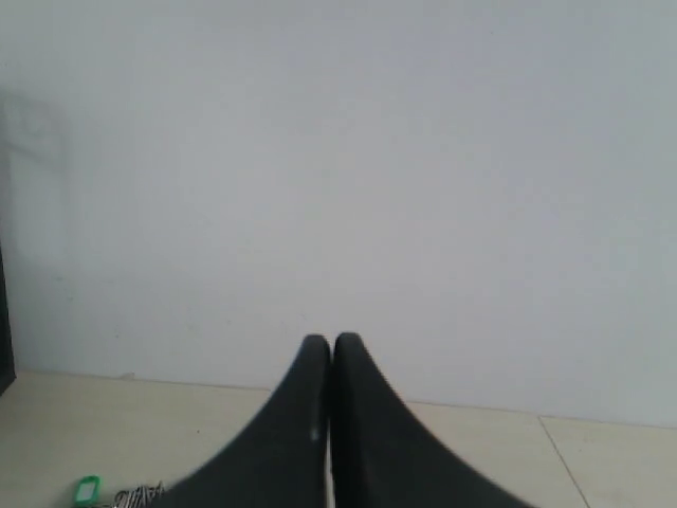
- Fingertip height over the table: 16.2 inches.
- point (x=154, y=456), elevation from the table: 0.0 inches.
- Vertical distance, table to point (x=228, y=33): 18.4 inches.
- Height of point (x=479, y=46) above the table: 19.1 inches.
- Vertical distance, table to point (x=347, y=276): 7.5 inches.
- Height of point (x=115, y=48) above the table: 17.2 inches.
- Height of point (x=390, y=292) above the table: 6.8 inches.
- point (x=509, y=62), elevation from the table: 18.6 inches.
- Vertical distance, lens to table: 19.1 inches.
